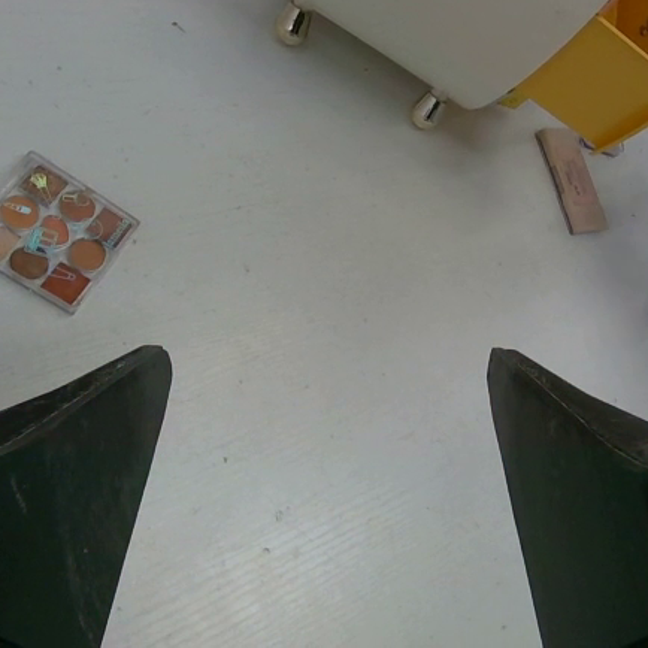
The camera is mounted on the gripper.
I need to center on the eyeshadow palette located at 48,230. Shift left or right?
Left
Teleop check — nudging the hand 30 centimetres forward, would it still be short of the eyeshadow palette located at 48,230?
No
